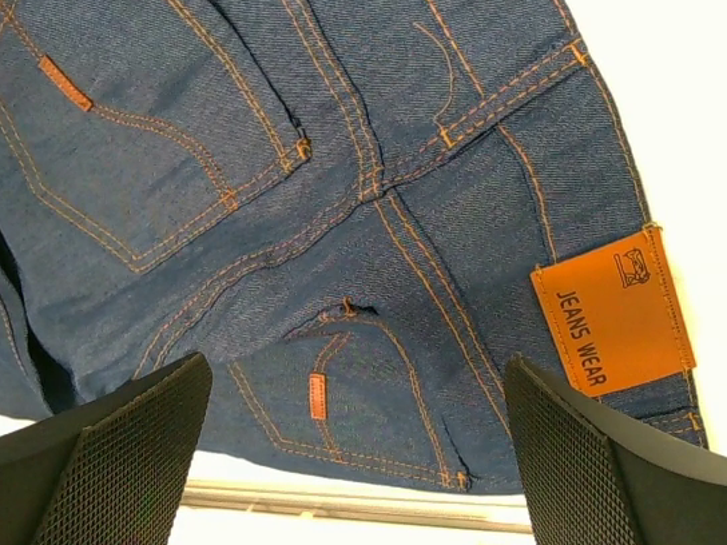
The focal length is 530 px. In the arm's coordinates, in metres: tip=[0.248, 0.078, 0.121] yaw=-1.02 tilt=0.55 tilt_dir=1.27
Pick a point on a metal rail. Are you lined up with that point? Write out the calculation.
Metal rail: at (350, 501)
Going straight down, the gripper lands at: (453, 238)
Gap right in the image: about -0.059 m
Gap up in the image: about -0.205 m
Image right, in the arm's axes = (cos(yaw), sin(yaw)) = (cos(-1.02), sin(-1.02)) = (0.523, -0.852)
Image up, in the arm's axes = (-sin(yaw), cos(yaw)) = (0.852, 0.523)
Move = gap right * image right + gap up * image up = -0.059 * (0.523, -0.852) + (-0.205) * (0.852, 0.523) = (-0.206, -0.057) m
Target = tip + move = (0.248, 0.078) + (-0.206, -0.057) = (0.042, 0.021) m
Distance to move = sqrt((-0.206)^2 + (-0.057)^2) = 0.214 m
Lined up (within 0.02 m)? 0.214 >= 0.02, so no
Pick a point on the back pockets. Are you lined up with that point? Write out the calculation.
Back pockets: at (150, 150)
Going straight down, the gripper lands at: (453, 238)
Gap right in the image: about -0.168 m
Gap up in the image: about 0.026 m
Image right, in the arm's axes = (cos(yaw), sin(yaw)) = (cos(-1.02), sin(-1.02)) = (0.523, -0.852)
Image up, in the arm's axes = (-sin(yaw), cos(yaw)) = (0.852, 0.523)
Move = gap right * image right + gap up * image up = -0.168 * (0.523, -0.852) + 0.026 * (0.852, 0.523) = (-0.066, 0.157) m
Target = tip + move = (0.248, 0.078) + (-0.066, 0.157) = (0.182, 0.235) m
Distance to move = sqrt((-0.066)^2 + 0.157^2) = 0.170 m
Lined up (within 0.02 m)? 0.170 >= 0.02, so no
